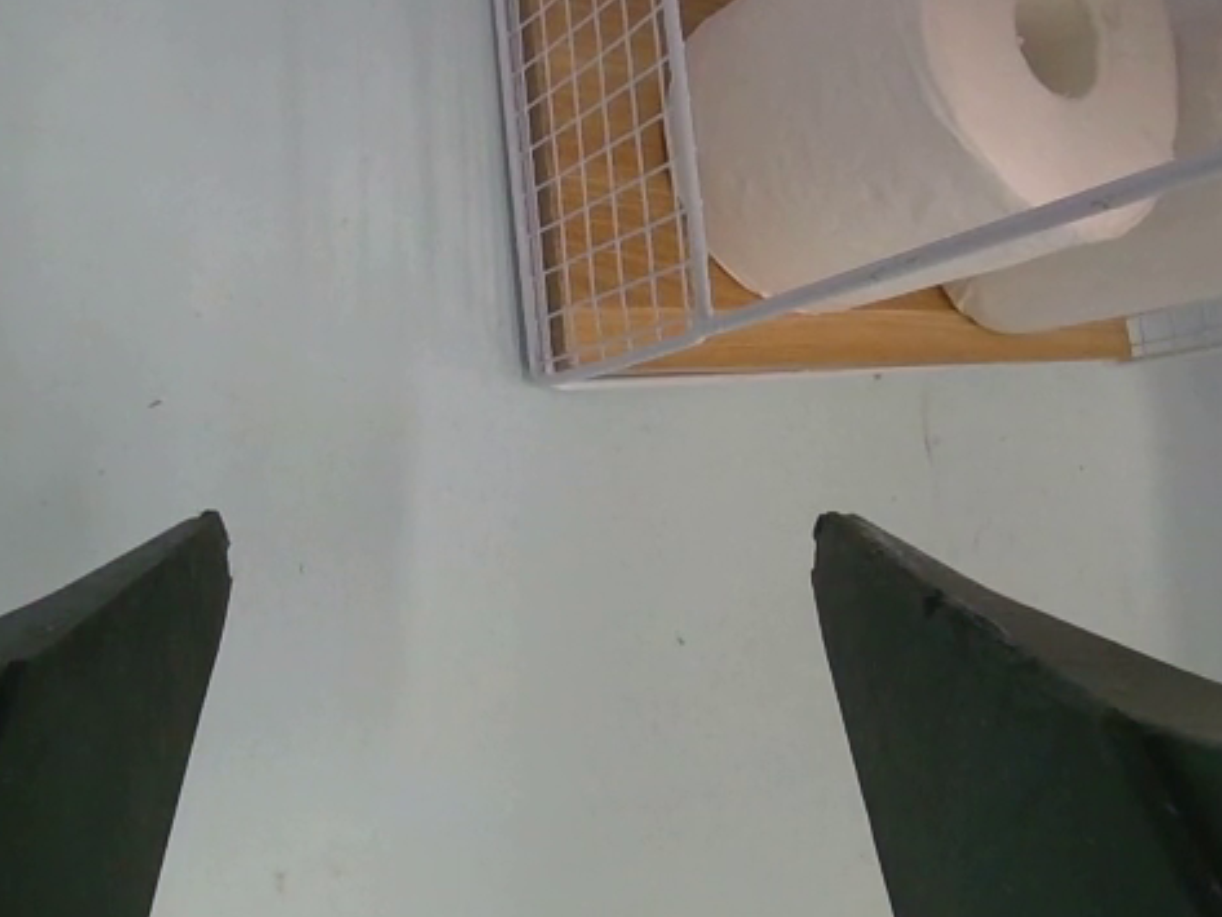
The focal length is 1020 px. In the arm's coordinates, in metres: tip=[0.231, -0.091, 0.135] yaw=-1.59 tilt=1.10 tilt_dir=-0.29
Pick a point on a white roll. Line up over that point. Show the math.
White roll: at (933, 71)
Spot straight below the gripper: (269, 547)
Error right in the picture ≈ 0.124 m
Error up in the picture ≈ 0.108 m
Picture right, in the arm's axes = (cos(yaw), sin(yaw)) = (cos(-1.59), sin(-1.59)) = (-0.019, -1.000)
Picture up, in the arm's axes = (-sin(yaw), cos(yaw)) = (1.000, -0.019)
Move = error right × picture right + error up × picture up = 0.124 × (-0.019, -1.000) + 0.108 × (1.000, -0.019) = (0.106, -0.126) m
Target = tip + move = (0.231, -0.091) + (0.106, -0.126) = (0.337, -0.217) m
Distance to move = √(0.106² + (-0.126)²) = 0.165 m
Lined up before the move (within 0.02 m)? 0.165 ≥ 0.02, so no
